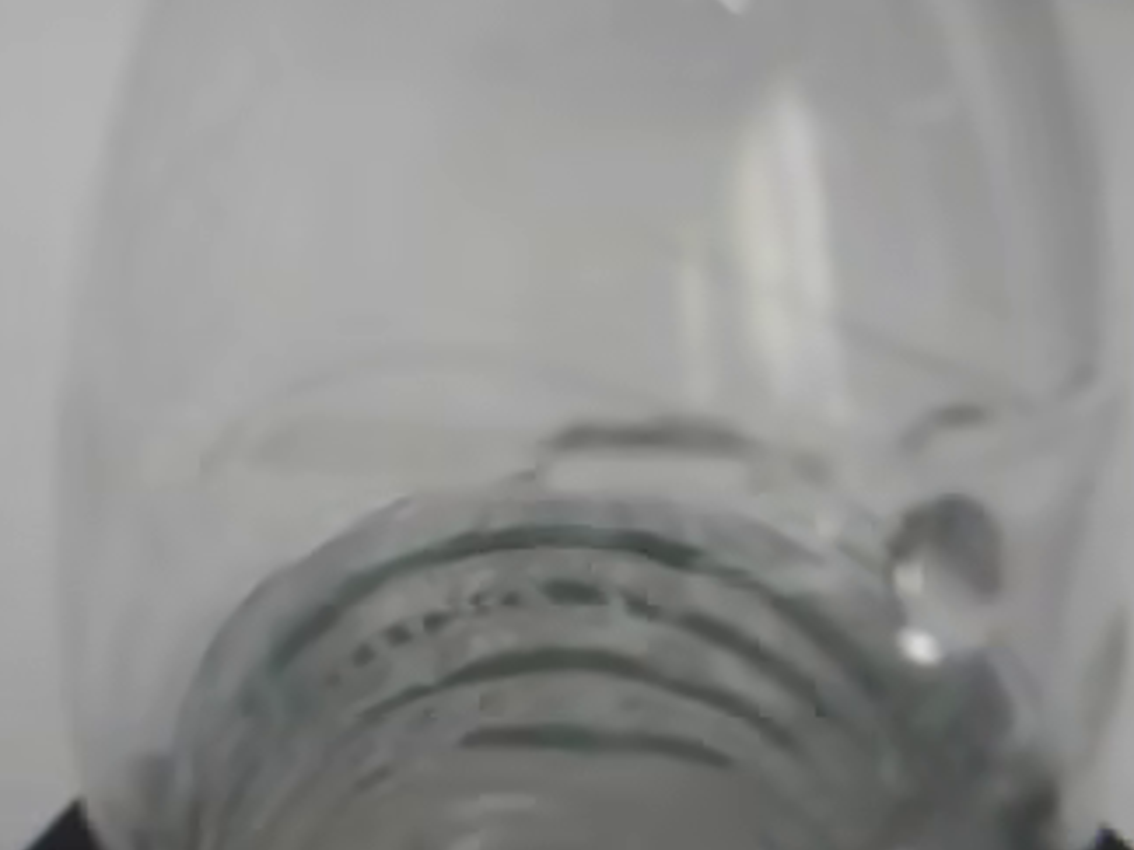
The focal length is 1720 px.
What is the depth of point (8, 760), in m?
0.209
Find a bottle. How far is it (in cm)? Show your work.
Position in the image: (589, 473)
Edges: (64, 437), (1114, 437)
Size in the image = 1114 - 64 = 1050 px
Physical size ~ 15.7 cm
Depth = focal length * physical size / size in the image = 1720 * 15.7 / 1050 = 25.7 cm
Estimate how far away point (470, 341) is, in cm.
27.5
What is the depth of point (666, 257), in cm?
29.5
